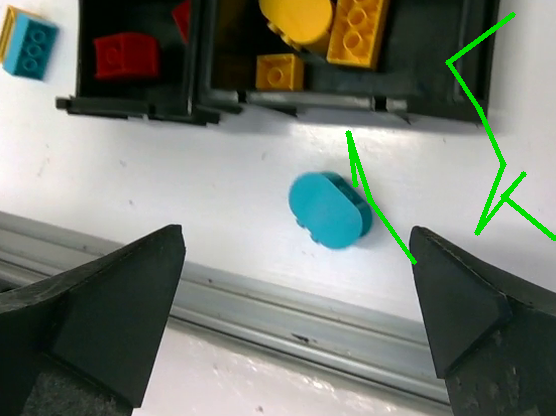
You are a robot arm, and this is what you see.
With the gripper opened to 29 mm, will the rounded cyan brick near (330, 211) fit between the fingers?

No

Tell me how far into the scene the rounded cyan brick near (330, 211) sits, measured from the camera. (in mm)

283 mm

